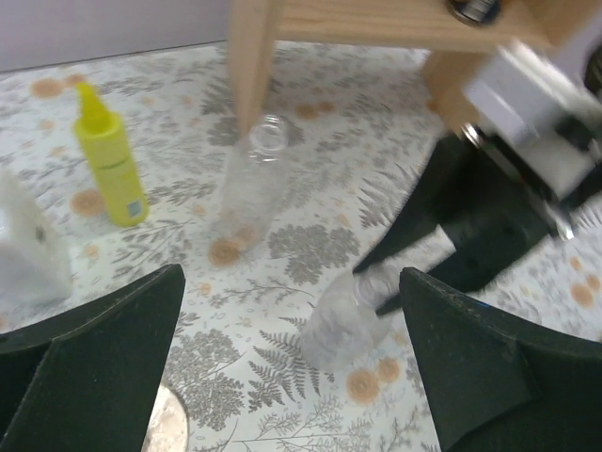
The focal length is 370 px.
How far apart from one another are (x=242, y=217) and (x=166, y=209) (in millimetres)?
136

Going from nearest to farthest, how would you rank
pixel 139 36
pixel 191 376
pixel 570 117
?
pixel 570 117
pixel 191 376
pixel 139 36

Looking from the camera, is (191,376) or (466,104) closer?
(191,376)

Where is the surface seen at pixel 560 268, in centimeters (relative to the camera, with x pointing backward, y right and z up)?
(-59.2, 43.3, -6.4)

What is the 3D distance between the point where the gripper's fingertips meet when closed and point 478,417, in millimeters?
82

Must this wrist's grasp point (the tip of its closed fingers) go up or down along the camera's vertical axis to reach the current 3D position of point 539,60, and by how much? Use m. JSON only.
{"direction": "up", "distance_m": 0.086}

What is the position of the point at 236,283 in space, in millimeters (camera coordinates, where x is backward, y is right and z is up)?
(-463, -71, -68)

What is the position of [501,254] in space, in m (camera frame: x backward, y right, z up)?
(-0.198, 0.113, -0.014)

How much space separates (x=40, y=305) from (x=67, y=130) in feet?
0.803

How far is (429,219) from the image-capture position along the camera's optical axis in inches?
9.84

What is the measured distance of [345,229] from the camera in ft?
1.749

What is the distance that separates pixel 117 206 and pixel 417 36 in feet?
1.290

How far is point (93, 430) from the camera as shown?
0.085m

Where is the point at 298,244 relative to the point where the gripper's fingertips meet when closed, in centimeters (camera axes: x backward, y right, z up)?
(-35.6, 0.8, -0.2)

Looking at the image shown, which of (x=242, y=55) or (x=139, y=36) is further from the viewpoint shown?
(x=139, y=36)

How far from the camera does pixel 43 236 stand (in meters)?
0.355

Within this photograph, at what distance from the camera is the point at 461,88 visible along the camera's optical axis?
0.632 metres

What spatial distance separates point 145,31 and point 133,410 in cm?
63.5

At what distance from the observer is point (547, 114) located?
0.143m

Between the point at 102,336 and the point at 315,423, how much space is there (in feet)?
1.259

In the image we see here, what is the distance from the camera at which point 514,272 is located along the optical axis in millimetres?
567

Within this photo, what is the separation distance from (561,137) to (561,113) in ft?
0.037

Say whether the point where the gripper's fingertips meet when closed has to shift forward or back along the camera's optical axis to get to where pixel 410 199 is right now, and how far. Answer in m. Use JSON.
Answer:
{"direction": "forward", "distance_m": 0.091}

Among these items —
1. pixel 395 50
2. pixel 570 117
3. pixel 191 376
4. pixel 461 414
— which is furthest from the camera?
pixel 395 50

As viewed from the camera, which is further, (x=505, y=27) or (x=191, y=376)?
(x=505, y=27)

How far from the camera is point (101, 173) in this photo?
1.194ft

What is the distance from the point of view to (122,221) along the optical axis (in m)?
0.451
